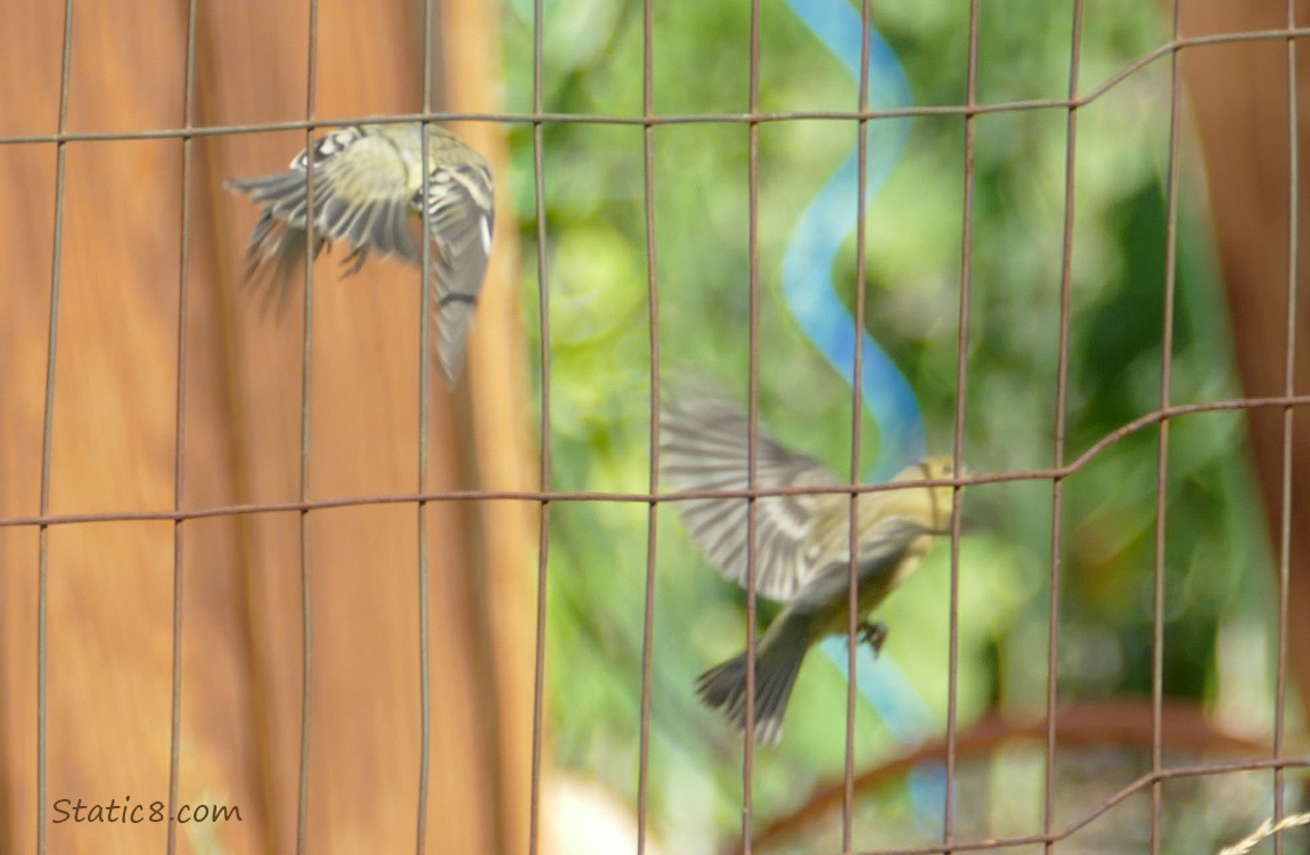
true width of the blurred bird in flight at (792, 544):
8.8 centimetres.
